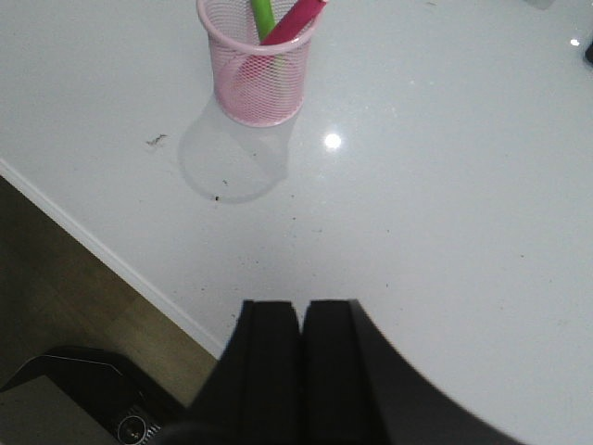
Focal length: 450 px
Q: i need the depth for the spot at pixel (x=461, y=409)
Roughly is fine. Use a full sentence.
A: The spot at pixel (x=461, y=409) has a depth from the camera of 7 centimetres.
Q: please estimate depth for the spot at pixel (x=29, y=307)
Roughly is fine. Use a full sentence.
A: The spot at pixel (x=29, y=307) has a depth from the camera of 103 centimetres.
Q: how far away is the spot at pixel (x=461, y=409) from the spot at pixel (x=66, y=76)
Roughly is fine. Use a full sentence.
A: The spot at pixel (x=461, y=409) lies at a distance from the spot at pixel (x=66, y=76) of about 43 centimetres.
Q: How far into the scene is the spot at pixel (x=66, y=76), counting from the camera? Roughly is fine. Use a full sentence.
A: In this image, the depth of the spot at pixel (x=66, y=76) is roughly 41 centimetres.
Q: If I'm looking through this camera, how far away is the spot at pixel (x=143, y=167)? Roughly is fine. Use a full sentence.
A: The spot at pixel (x=143, y=167) has a depth from the camera of 38 centimetres.
Q: How long would a straight line from the spot at pixel (x=29, y=307) to the spot at pixel (x=278, y=173) be? Roughly is fine. Use a full sentence.
A: The spot at pixel (x=29, y=307) and the spot at pixel (x=278, y=173) are 91 centimetres apart.
Q: Need depth of the spot at pixel (x=278, y=173) from the camera. Roughly is fine. Use a full sentence.
A: The z-distance from the camera to the spot at pixel (x=278, y=173) is 38 centimetres.
